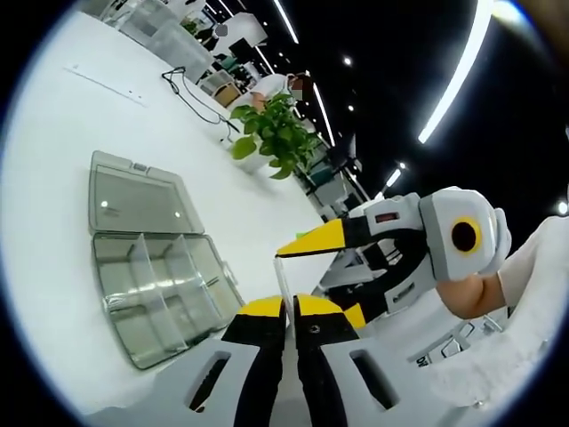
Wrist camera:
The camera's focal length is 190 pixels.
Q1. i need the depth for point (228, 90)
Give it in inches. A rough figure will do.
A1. 136

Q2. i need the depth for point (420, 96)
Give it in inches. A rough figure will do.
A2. 80

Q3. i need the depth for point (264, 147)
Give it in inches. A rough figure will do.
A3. 24

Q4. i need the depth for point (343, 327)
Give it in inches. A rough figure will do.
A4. 3

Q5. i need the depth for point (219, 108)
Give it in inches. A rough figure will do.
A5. 37

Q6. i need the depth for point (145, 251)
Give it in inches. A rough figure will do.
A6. 5

